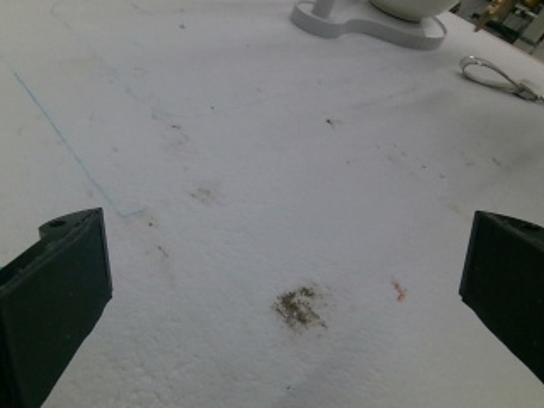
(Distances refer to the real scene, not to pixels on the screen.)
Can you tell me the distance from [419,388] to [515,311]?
8.9 cm

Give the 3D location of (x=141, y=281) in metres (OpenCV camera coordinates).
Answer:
(-0.053, 0.032, 0.148)

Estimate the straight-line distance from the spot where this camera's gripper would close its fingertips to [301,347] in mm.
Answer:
63

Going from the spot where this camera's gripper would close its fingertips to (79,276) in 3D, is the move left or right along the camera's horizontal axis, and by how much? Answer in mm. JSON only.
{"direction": "left", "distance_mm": 42}

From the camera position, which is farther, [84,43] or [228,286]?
[84,43]

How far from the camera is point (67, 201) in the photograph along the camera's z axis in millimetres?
162

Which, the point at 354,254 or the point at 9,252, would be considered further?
the point at 354,254

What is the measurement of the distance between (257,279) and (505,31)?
3.832 meters

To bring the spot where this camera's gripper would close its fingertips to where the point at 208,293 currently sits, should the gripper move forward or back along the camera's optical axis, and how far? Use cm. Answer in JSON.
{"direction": "forward", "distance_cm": 3.9}

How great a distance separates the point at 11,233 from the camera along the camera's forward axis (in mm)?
143

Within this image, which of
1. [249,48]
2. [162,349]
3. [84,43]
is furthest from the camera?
[249,48]

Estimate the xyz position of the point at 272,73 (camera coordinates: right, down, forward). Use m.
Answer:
(0.000, -0.106, 0.302)

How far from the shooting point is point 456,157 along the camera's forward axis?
0.976 ft

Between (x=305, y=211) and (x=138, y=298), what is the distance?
0.100 metres

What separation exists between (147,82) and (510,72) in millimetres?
480

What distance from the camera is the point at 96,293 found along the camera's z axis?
0.271ft

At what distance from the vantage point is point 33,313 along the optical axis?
0.058 metres

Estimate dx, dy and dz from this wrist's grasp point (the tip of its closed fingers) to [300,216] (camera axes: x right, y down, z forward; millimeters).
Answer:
(13, -1, 86)

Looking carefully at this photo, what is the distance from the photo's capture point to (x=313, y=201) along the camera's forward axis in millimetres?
212

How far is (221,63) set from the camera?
0.951 feet

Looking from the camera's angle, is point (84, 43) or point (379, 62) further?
point (379, 62)

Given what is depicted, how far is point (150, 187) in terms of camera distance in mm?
182

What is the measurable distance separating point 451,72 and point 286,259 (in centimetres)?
36.7

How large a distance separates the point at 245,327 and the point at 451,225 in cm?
15.4

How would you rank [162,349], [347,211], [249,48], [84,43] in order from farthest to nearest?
1. [249,48]
2. [84,43]
3. [347,211]
4. [162,349]

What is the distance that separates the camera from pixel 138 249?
0.515ft

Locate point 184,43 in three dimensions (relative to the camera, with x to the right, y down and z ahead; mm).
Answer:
(-71, -131, 295)
